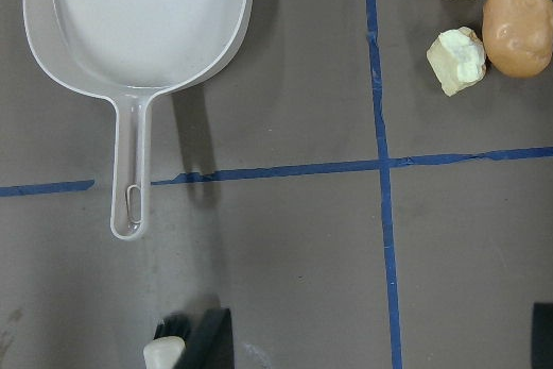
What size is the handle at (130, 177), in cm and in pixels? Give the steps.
Actual size ≈ 13.0 cm
Edge pixels: (128, 239), (133, 97)
Size in the image = √((133 - 128)² + (239 - 97)²) = 142 px
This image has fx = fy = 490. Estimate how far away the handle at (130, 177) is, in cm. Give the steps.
Depth = focal length × actual size / size in the image = 490 × 13.0 / 142 = 44.9 cm
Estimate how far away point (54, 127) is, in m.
0.516
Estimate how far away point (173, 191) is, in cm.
51.0
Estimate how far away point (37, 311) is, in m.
0.514
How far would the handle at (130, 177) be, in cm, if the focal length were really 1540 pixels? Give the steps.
Depth = focal length × actual size / size in the image = 1540 × 13.0 / 142 = 141.0 cm
